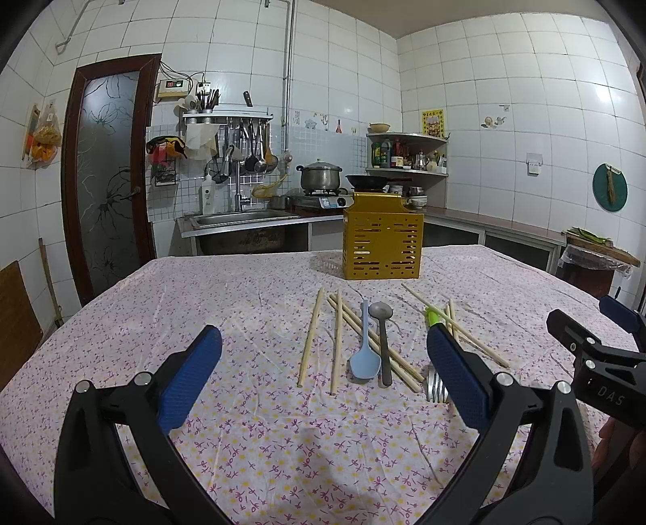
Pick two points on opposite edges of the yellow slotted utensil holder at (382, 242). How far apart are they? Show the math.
Real size ≈ 15.5 cm
Edges: (342, 235), (422, 237)
Apparent size = sqrt((422 - 342)^2 + (237 - 235)^2) = 80 px
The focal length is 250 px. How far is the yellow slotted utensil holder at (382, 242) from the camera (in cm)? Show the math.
Depth = focal length * real size / apparent size = 250 * 15.5 / 80 = 48.4 cm
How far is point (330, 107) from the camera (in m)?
1.73
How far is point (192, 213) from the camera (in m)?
1.38
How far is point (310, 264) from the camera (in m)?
0.55
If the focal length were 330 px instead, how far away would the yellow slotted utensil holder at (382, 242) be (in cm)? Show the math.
Depth = focal length * real size / apparent size = 330 * 15.5 / 80 = 63.9 cm
